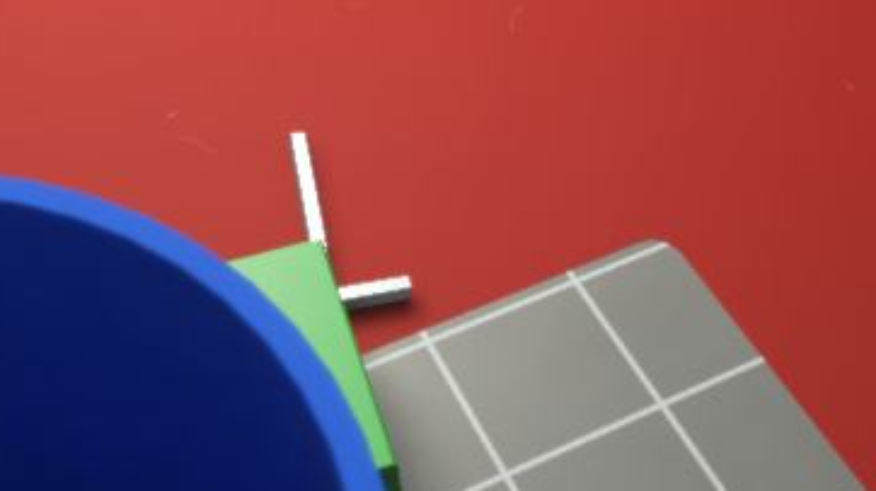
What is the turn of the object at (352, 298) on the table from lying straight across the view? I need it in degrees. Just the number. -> 79
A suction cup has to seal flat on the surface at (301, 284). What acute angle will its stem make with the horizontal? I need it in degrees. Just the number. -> 90
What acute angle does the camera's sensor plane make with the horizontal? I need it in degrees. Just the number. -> 40
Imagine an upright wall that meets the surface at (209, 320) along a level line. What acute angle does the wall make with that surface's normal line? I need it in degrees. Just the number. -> 90
